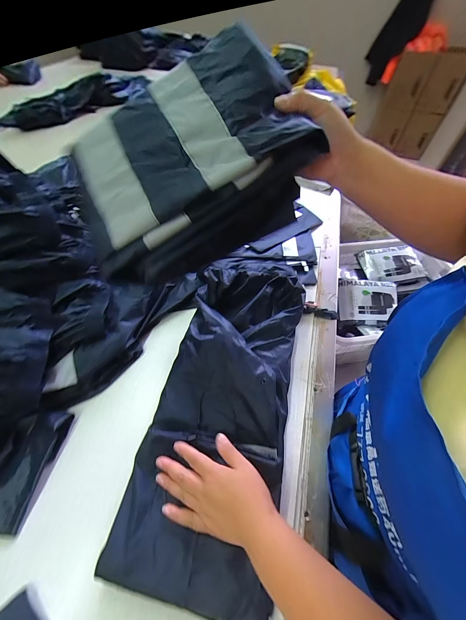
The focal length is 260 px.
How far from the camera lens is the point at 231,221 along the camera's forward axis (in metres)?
0.27

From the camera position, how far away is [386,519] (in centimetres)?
24.8

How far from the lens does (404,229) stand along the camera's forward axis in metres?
0.36

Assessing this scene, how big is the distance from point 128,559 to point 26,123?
61.10 inches

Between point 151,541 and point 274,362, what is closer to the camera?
point 151,541

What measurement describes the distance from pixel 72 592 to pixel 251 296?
51.4cm

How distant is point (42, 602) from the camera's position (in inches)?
12.12

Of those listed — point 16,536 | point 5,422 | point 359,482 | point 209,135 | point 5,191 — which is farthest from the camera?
point 5,191

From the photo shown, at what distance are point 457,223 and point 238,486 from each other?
1.467 feet

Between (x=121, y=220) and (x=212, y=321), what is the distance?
0.820 feet

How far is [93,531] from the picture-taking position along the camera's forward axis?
347 mm

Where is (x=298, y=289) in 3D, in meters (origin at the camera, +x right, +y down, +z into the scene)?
(0.139, -0.044, 0.544)

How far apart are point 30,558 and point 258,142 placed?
1.863 ft

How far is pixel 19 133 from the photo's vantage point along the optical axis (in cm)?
102.7

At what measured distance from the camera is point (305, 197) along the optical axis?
2.808 feet

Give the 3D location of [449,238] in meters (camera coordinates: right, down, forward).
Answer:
(0.300, -0.099, 0.353)

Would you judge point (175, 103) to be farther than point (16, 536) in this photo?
No

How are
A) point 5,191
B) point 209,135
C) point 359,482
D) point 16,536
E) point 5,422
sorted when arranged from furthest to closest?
point 5,191 → point 5,422 → point 16,536 → point 359,482 → point 209,135

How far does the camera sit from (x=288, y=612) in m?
0.23

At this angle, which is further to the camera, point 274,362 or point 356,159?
point 274,362

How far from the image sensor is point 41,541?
338 millimetres

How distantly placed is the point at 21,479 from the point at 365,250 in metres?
1.69

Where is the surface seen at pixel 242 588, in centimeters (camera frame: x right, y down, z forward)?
(1.1, 32.3, 29.6)
